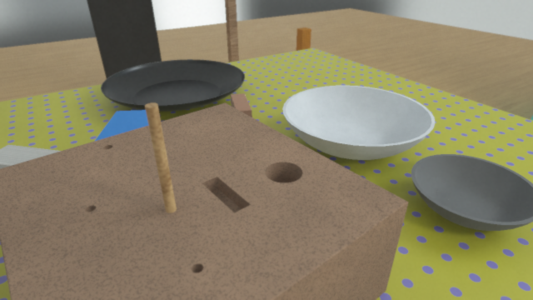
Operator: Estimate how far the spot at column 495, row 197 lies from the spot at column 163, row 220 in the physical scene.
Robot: 26.6 centimeters
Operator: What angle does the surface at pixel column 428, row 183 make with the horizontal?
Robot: 42 deg
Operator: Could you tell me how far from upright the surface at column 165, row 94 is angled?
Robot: 90 deg
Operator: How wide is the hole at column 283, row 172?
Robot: 2.2 centimeters
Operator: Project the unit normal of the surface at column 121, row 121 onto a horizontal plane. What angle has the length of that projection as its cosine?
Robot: 90 deg
